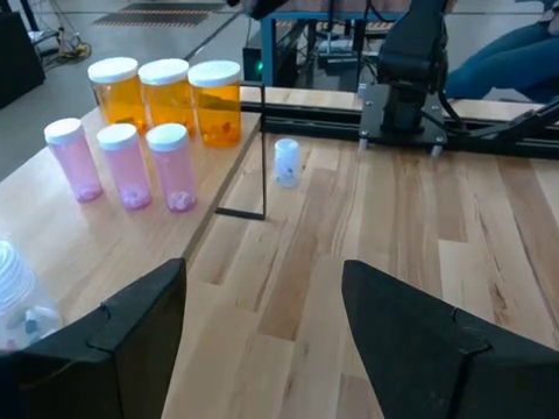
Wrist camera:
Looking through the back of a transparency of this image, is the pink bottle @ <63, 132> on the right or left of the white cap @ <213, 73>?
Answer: Right
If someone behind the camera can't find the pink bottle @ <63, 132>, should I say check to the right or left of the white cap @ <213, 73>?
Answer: Left
